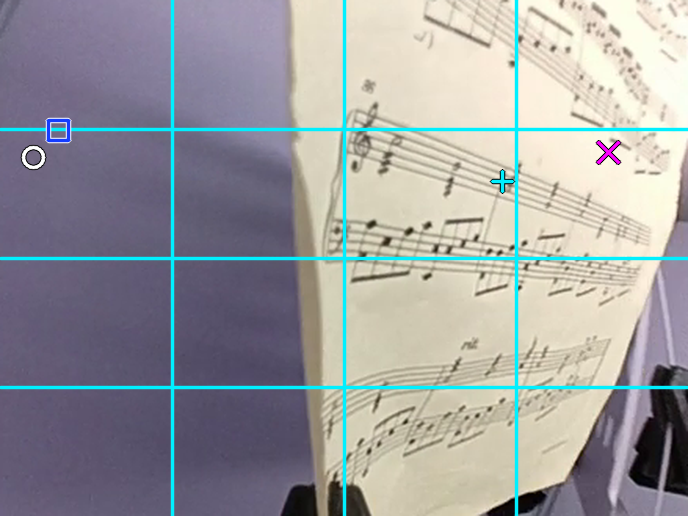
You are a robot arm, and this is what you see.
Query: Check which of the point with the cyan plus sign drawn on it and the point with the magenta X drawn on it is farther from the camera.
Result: point with the magenta X drawn on it
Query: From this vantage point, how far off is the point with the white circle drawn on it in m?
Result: 0.548
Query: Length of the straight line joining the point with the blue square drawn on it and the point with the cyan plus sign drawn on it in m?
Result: 0.597
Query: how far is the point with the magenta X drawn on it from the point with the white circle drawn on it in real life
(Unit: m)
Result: 0.607
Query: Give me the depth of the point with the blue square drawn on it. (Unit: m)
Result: 0.559
